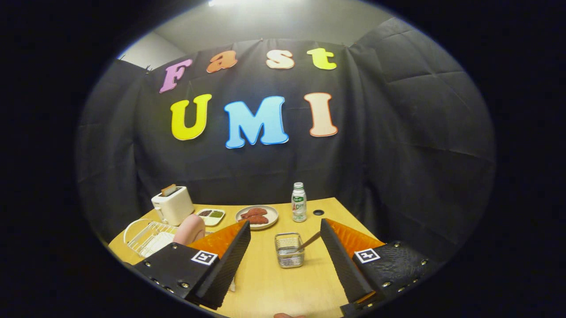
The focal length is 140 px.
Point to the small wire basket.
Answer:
[288,247]

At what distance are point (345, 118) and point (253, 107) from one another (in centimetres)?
52.8

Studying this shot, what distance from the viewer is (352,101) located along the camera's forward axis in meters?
0.74

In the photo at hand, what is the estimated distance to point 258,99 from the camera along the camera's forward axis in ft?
2.36

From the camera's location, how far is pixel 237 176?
77.0 centimetres

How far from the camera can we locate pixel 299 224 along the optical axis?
22.10 inches

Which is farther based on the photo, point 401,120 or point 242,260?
point 401,120

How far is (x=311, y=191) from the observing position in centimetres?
82.3

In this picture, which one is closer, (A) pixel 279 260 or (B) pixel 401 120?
(A) pixel 279 260

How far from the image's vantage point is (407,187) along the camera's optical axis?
50.4 cm

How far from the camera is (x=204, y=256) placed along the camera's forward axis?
2.42 inches

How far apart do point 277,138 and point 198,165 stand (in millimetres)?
489

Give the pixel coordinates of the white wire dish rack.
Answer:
[143,236]

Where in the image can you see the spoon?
(309, 241)

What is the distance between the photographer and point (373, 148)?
748 millimetres

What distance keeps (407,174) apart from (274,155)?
706 mm

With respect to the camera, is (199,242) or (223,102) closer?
(199,242)

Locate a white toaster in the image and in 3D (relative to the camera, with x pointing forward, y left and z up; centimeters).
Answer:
(172, 205), at (47.4, 51.5, -21.1)

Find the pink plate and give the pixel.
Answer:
(190,229)

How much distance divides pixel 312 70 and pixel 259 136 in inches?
23.47

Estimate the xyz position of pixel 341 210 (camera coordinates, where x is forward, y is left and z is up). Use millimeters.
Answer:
(646, -265, -258)

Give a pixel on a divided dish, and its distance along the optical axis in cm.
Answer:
(211, 216), 60.1 cm

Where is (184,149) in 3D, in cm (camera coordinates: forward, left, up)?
(70.1, 61.3, 10.7)
